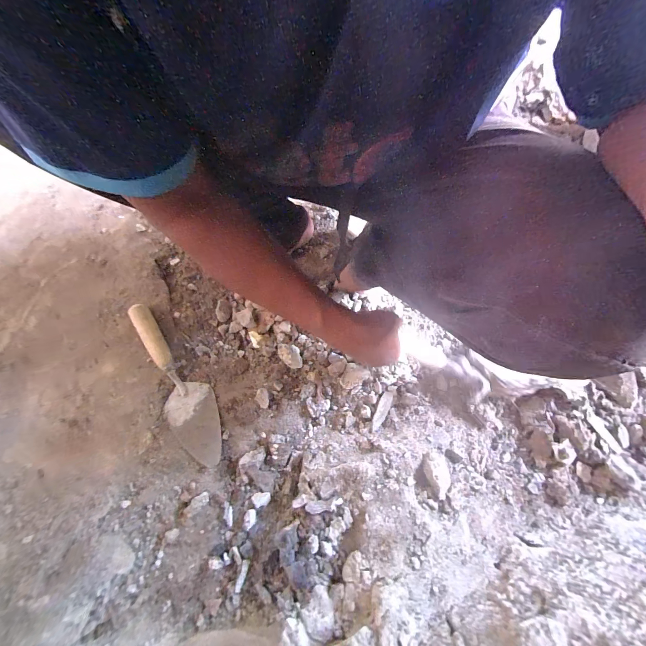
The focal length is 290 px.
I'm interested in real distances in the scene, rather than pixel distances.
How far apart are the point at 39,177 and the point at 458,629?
3.473 feet

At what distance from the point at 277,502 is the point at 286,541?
6.5 cm

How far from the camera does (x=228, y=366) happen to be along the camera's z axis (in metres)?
0.533

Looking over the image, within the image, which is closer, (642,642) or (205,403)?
(642,642)

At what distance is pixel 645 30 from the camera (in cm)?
14.8

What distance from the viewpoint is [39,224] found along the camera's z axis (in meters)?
0.611

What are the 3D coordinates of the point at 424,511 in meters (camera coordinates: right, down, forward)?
(0.144, 0.269, 0.408)

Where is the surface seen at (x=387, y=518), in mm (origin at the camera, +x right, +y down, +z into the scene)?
(85, 259, 378)

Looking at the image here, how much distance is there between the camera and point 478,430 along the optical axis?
0.516 metres

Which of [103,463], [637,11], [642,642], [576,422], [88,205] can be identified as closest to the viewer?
[637,11]

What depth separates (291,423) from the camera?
1.609 feet

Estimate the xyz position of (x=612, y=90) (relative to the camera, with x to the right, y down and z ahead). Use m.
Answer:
(0.169, -0.136, 0.167)

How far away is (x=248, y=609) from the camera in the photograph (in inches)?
14.58

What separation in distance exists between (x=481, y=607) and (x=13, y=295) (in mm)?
899

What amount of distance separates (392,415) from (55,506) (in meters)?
0.526

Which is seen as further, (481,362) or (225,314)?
(225,314)

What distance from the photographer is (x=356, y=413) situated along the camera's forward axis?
49.0cm

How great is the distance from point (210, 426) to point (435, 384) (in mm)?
416

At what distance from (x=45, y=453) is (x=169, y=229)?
427mm

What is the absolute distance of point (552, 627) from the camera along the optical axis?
0.262m

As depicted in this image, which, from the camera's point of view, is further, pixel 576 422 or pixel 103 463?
pixel 576 422

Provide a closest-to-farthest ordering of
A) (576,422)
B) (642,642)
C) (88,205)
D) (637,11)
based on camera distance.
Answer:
(637,11), (642,642), (576,422), (88,205)

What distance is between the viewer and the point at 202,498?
422 millimetres
